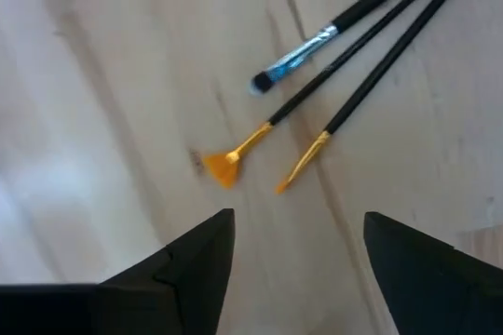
In the camera image, which way should you not move to go from the thin paintbrush @ x=422, y=20 toward the black handle @ x=343, y=26, left or right?
A) right
B) left
=> A
If you removed whichever of the black handle @ x=343, y=26 or the thin paintbrush @ x=422, y=20 is further left in the image, which would remain?
A) the thin paintbrush
B) the black handle
=> A
